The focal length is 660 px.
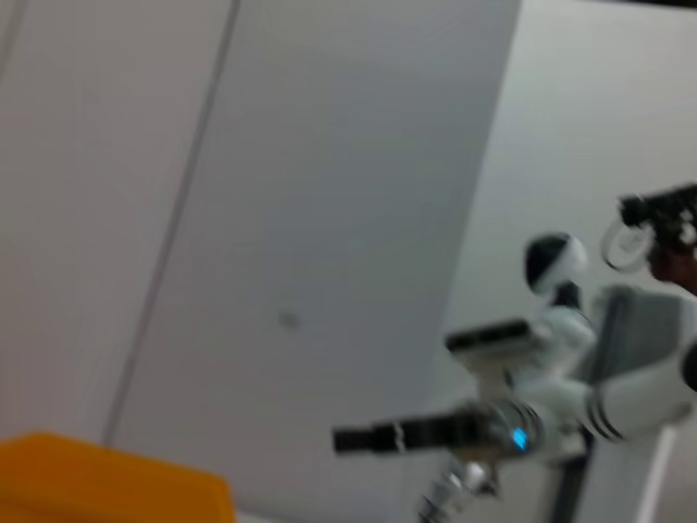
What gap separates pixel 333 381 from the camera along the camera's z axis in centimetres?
88.3

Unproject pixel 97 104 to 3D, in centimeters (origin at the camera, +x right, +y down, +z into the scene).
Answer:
(-25.4, -16.7, 69.9)

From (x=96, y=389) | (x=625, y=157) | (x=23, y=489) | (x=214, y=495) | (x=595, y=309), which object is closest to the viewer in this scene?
(x=23, y=489)

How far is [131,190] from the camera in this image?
0.81 m

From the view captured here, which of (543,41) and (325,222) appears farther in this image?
(543,41)

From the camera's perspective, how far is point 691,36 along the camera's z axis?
8.443ft

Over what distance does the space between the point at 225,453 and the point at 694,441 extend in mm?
2223

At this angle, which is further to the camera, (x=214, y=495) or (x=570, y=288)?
(x=570, y=288)

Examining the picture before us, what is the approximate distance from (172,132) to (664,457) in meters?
1.59

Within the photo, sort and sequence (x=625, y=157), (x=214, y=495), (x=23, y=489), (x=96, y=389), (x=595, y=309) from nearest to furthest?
(x=23, y=489) → (x=214, y=495) → (x=96, y=389) → (x=595, y=309) → (x=625, y=157)

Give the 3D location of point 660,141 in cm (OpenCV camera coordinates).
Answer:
(122.3, -47.1, 256.5)

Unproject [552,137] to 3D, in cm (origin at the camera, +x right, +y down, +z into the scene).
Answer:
(82.8, -49.4, 261.1)

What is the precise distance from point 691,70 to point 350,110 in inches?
85.52

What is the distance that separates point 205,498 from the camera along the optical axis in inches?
22.45

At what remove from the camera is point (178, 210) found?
0.94 meters

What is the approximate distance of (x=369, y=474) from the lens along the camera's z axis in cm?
86.8

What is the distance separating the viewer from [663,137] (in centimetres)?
256.3

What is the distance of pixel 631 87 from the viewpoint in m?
2.59

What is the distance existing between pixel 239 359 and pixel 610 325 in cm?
139.7

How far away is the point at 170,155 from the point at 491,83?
0.45 m

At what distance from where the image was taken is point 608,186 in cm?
258.1

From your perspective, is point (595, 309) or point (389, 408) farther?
point (595, 309)

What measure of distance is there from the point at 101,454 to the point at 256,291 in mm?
362
